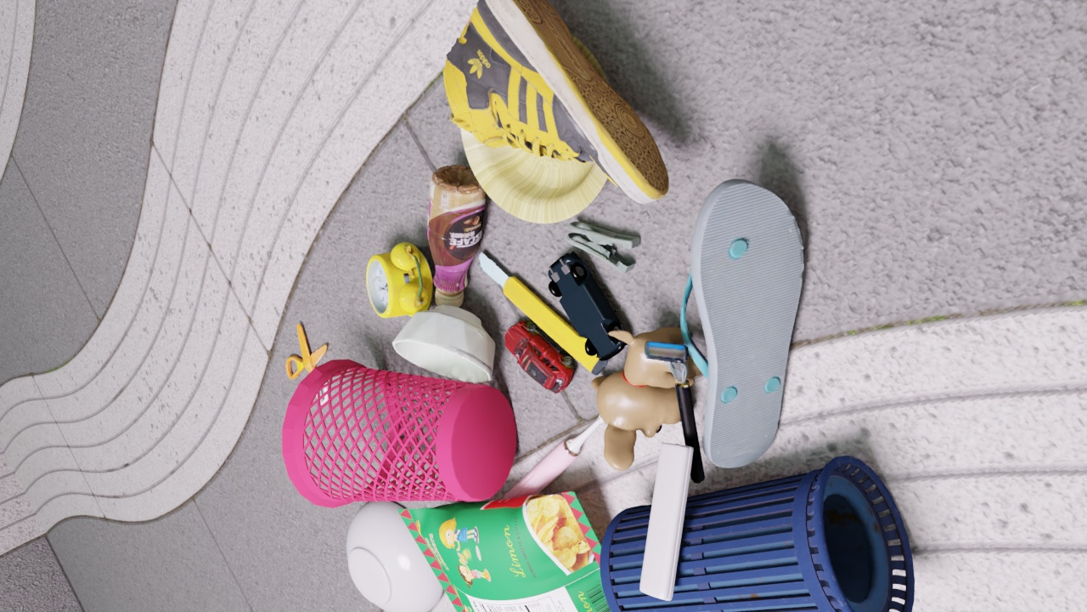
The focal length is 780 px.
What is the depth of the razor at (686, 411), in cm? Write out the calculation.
Opposite edges: (650, 341), (702, 481)
Actual size across the view ≈ 13.1 cm
Size in pixels = √((702 − 650)² + (481 − 341)²) = 149 px
Depth = focal length × actual size ÷ size in pixels = 780 × 13.1 ÷ 149 = 68.6 cm
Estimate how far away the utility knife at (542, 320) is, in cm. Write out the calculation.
Opposite edges: (478, 259), (602, 369)
Actual size across the view ≈ 17.7 cm
Size in pixels = √((602 − 478)² + (369 − 259)²) = 166 px
Depth = focal length × actual size ÷ size in pixels = 780 × 17.7 ÷ 166 = 83.2 cm
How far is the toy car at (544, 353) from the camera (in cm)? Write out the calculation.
Opposite edges: (508, 329), (569, 383)
Actual size across the view ≈ 8.9 cm
Size in pixels = √((569 − 508)² + (383 − 329)²) = 81 px
Depth = focal length × actual size ÷ size in pixels = 780 × 8.9 ÷ 81 = 85.7 cm
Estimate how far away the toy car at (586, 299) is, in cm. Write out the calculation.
Opposite edges: (558, 258), (616, 354)
Actual size across the view ≈ 11.2 cm
Size in pixels = √((616 − 558)² + (354 − 258)²) = 112 px
Depth = focal length × actual size ÷ size in pixels = 780 × 11.2 ÷ 112 = 78.0 cm
